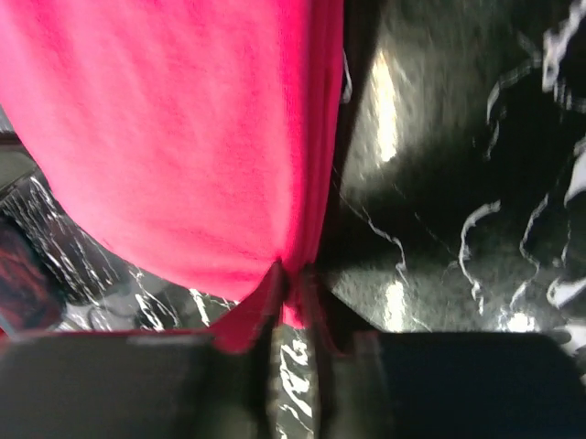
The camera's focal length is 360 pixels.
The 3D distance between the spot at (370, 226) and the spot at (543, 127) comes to six centimetres.
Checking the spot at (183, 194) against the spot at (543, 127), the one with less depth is the spot at (543, 127).
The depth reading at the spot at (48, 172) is twenty-three centimetres.
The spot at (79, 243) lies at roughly thirty-four centimetres from the camera.
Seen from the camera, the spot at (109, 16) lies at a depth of thirteen centimetres.
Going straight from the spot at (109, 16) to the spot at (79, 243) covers twenty-seven centimetres.
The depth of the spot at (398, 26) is nine centimetres.
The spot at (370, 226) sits twelve centimetres from the camera.
